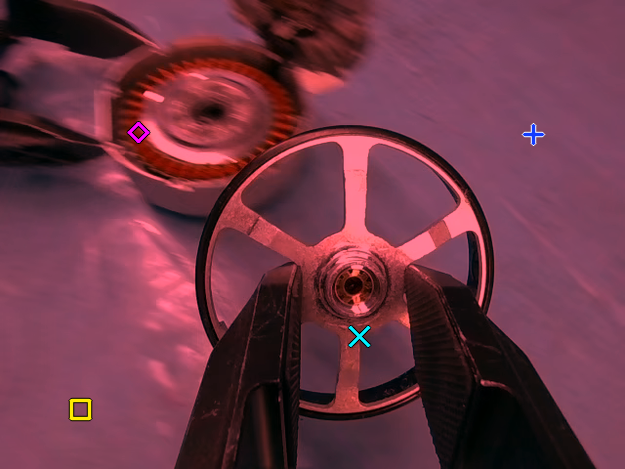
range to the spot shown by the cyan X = 0.100 m
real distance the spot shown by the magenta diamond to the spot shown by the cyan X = 0.138 m
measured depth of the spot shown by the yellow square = 0.147 m
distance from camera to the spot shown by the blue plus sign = 0.224 m
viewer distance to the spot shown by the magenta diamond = 0.173 m
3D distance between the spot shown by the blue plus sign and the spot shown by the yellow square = 0.266 m
